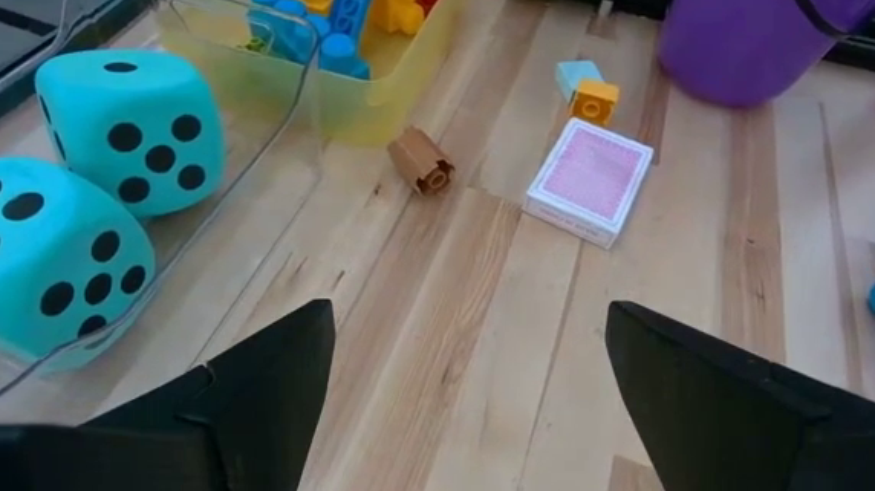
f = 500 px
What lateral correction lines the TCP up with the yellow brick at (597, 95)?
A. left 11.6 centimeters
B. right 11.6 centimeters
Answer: B.
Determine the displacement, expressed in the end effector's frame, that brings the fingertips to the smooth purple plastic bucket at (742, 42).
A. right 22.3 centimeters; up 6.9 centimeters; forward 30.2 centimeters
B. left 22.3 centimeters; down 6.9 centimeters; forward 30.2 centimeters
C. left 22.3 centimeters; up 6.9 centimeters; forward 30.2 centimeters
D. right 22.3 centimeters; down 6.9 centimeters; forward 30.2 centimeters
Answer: A.
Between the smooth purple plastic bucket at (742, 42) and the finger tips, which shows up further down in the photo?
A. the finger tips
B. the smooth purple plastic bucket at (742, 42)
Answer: A.
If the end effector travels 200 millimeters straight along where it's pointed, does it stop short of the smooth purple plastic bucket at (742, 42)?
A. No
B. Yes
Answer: B.
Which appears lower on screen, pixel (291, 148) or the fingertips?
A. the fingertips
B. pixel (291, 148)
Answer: A.
